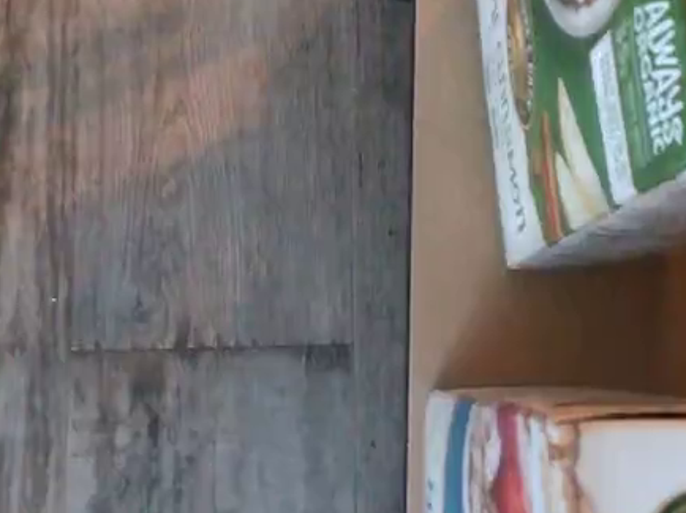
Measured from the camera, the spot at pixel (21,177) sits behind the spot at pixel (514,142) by 0.150 metres.
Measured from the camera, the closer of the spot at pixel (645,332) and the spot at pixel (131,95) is the spot at pixel (645,332).
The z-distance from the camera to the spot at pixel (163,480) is 0.444 metres.
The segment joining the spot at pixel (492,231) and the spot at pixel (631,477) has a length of 0.213 metres.
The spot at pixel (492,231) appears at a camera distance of 0.374 metres.
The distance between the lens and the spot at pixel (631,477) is 0.167 metres.
